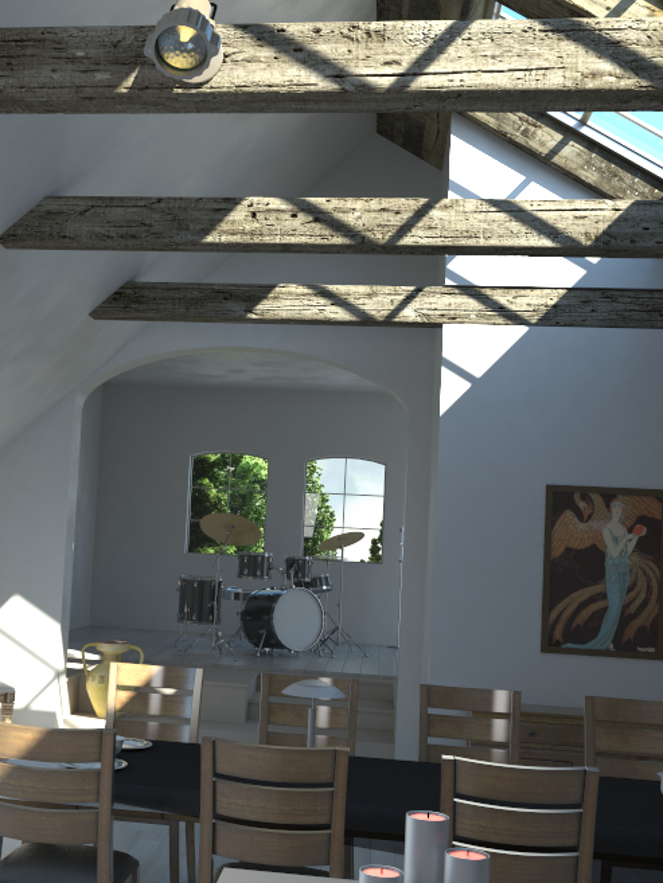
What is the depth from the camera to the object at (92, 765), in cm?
454.1
